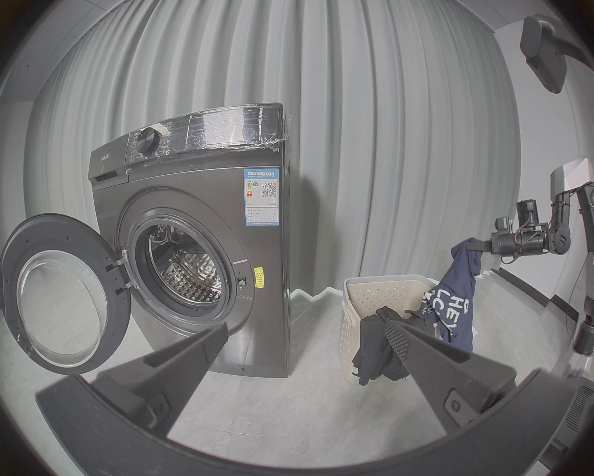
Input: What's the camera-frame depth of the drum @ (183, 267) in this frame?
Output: 67.0 cm
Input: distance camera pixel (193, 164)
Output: 29.3 cm
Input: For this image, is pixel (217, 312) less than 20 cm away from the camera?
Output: no
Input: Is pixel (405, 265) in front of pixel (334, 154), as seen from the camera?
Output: no
